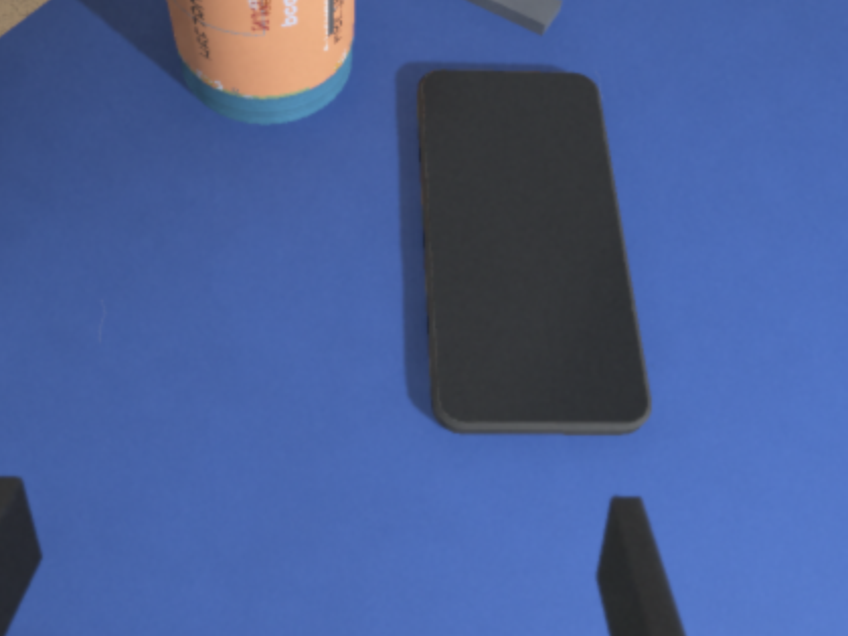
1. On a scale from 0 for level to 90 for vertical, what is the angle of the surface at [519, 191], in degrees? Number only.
0
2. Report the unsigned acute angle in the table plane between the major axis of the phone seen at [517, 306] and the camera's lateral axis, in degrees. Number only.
88
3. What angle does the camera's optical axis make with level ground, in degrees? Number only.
63
